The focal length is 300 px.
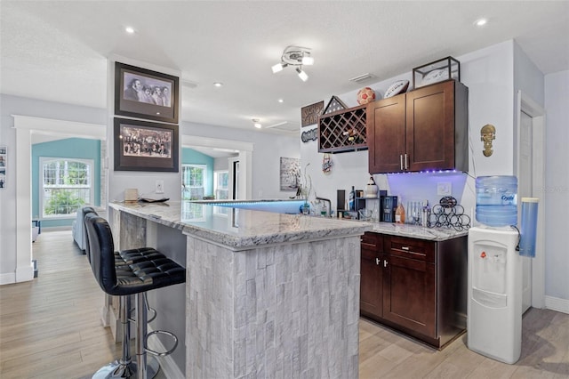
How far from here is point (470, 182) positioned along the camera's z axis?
272 cm

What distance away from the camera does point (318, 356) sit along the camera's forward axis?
117 cm

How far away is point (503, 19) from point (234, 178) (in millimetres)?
7328

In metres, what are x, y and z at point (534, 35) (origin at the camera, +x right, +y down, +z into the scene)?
(2.04, -1.26, 2.42)

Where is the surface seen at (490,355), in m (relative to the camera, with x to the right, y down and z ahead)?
(1.53, 1.24, 2.21)

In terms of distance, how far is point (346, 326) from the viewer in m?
1.26

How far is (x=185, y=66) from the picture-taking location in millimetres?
3096

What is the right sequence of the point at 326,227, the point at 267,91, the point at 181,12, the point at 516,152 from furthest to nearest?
the point at 267,91, the point at 516,152, the point at 181,12, the point at 326,227

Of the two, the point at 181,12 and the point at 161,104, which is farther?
the point at 161,104

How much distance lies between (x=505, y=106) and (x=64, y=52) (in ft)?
13.1

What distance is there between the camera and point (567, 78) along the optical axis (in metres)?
3.09

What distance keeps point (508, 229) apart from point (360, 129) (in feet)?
5.72

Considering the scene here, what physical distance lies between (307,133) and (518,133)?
257 cm

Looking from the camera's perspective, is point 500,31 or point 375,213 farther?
point 375,213

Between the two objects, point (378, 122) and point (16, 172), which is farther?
point (16, 172)

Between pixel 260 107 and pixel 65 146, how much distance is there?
22.5ft

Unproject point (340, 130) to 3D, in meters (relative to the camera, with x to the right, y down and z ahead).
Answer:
(0.69, -0.72, 3.63)

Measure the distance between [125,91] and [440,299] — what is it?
337 cm

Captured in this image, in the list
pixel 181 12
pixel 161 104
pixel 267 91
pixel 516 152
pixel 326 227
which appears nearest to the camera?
pixel 326 227

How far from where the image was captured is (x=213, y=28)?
2346 millimetres

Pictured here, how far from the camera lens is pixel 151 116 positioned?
120 inches

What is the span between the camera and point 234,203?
14.7 feet

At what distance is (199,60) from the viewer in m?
2.96
